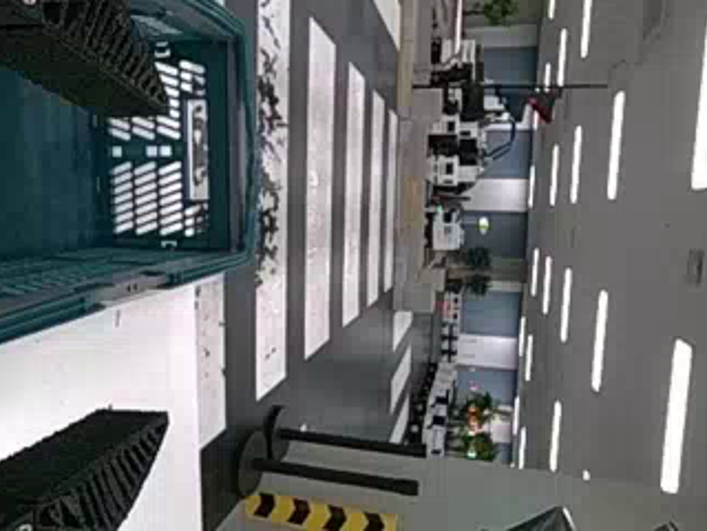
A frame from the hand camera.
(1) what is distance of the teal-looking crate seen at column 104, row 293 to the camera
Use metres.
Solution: 0.27 m
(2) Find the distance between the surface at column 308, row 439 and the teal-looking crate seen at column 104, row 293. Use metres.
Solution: 2.74 m
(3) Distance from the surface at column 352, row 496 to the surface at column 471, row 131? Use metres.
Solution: 8.44 m
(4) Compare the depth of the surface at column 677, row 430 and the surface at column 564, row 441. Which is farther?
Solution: the surface at column 564, row 441
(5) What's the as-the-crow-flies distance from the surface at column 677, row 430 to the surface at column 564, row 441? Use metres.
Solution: 4.24 m
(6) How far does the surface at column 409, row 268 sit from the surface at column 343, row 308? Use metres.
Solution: 3.11 m
